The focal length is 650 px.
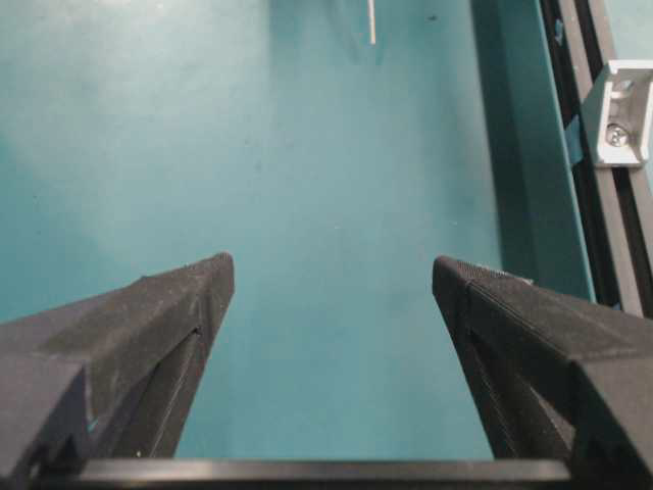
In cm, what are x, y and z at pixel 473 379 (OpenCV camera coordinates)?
(3.4, 2.9, 13.7)

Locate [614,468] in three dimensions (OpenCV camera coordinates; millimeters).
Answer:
(38, 29, 82)

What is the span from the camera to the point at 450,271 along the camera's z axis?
0.488ft

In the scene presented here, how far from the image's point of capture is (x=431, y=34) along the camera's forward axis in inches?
12.14

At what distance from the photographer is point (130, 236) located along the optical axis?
0.266 meters

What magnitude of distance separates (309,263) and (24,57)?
170 mm

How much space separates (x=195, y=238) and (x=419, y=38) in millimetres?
143

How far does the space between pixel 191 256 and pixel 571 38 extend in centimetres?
17.8

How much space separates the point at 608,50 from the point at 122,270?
215 mm

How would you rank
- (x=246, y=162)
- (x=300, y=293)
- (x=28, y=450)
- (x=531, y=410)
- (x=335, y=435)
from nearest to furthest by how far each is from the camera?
(x=28, y=450)
(x=531, y=410)
(x=335, y=435)
(x=300, y=293)
(x=246, y=162)

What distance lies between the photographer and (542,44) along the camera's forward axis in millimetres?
305

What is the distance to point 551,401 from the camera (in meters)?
0.097

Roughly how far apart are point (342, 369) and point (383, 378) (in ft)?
0.051

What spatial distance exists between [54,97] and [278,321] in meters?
0.148

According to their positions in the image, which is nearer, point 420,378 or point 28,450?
point 28,450

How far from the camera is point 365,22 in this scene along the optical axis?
0.311 m

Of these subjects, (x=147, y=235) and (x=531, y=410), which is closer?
(x=531, y=410)

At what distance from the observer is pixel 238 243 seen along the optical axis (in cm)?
26.4

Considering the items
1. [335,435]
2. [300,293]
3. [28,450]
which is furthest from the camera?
[300,293]

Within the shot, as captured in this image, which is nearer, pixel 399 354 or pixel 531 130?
pixel 399 354

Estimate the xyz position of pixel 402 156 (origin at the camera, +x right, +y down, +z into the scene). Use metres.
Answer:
(0.038, -0.036, 0.281)

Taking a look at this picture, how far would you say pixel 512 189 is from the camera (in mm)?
274

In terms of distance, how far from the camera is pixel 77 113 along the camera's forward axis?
0.291m
